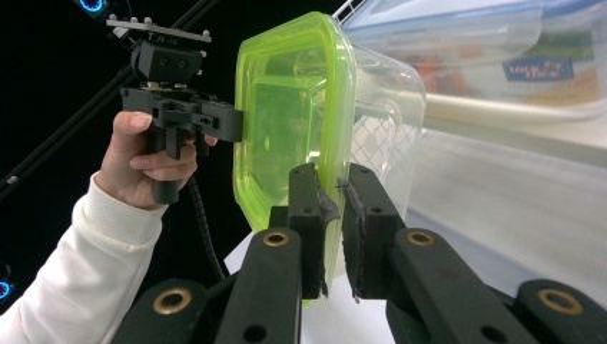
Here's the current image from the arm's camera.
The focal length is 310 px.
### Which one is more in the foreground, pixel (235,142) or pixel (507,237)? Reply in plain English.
Pretty sure it's pixel (235,142).

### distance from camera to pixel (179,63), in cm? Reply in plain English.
Roughly 28.5 centimeters.

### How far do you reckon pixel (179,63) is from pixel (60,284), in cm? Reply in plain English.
Best guess: 26.7 centimeters.

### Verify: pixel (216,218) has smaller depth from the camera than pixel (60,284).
no

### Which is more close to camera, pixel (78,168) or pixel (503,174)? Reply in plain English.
Pixel (503,174), it seems.

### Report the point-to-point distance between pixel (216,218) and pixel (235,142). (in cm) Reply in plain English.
Somewhere around 117.2 centimeters.

